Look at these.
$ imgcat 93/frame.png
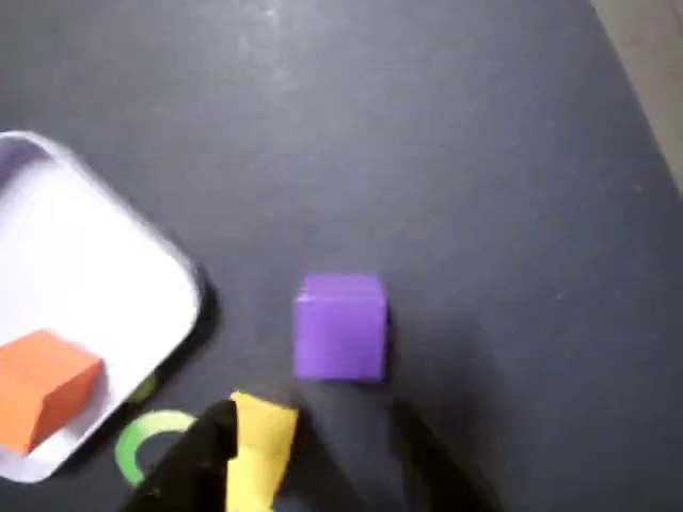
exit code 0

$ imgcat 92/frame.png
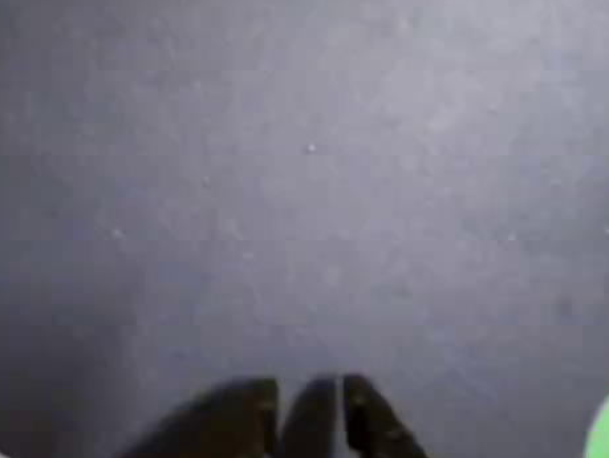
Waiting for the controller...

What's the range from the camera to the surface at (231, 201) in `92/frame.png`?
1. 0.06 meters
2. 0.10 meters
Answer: 2
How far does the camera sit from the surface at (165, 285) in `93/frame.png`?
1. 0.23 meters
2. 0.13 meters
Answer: 2
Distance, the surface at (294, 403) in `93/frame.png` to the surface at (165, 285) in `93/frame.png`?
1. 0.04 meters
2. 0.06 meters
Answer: 2
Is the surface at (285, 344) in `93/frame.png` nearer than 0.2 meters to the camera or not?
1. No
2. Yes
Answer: 2
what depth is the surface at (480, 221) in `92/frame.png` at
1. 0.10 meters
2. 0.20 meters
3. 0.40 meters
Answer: 1
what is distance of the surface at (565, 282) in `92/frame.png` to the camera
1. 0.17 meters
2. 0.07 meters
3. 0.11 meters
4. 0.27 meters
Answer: 3
